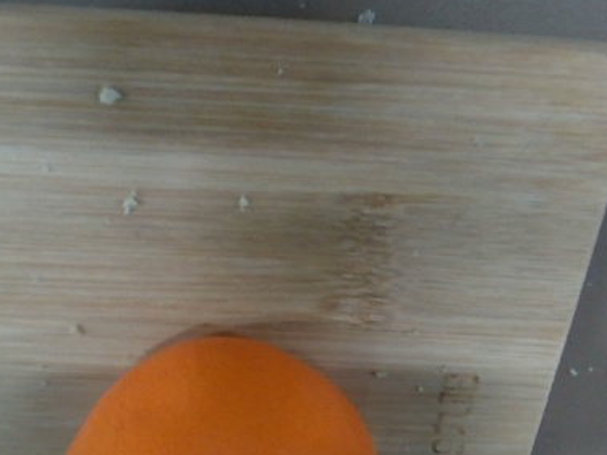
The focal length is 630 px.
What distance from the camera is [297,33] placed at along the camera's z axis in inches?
5.16

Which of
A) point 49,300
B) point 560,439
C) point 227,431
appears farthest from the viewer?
point 560,439

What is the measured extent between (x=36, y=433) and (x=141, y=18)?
0.12 metres

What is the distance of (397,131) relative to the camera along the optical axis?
13.9 centimetres

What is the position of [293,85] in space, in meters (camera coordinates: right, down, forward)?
(-0.002, -0.030, 0.134)

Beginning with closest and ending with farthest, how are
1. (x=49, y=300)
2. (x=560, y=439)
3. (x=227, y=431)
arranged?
(x=227, y=431), (x=49, y=300), (x=560, y=439)

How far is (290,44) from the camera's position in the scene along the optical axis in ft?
0.43

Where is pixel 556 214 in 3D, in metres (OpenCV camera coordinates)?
(0.059, -0.003, 0.149)

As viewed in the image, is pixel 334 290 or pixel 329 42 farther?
pixel 334 290

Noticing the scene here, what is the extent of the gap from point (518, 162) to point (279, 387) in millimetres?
73

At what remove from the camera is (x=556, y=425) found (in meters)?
0.19

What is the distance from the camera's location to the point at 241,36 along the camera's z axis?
13.0 centimetres

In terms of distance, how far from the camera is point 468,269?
0.15 m

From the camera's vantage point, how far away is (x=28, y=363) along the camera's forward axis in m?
0.16

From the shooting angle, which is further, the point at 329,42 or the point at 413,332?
the point at 413,332

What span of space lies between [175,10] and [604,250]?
12.5 centimetres

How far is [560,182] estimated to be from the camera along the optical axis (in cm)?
14.6

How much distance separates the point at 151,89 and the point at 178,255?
0.04 m

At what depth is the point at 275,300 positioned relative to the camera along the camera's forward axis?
0.15m

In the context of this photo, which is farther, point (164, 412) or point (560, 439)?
point (560, 439)

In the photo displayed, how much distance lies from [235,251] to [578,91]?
83 millimetres

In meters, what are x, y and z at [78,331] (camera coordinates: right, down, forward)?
(-0.057, 0.026, 0.155)
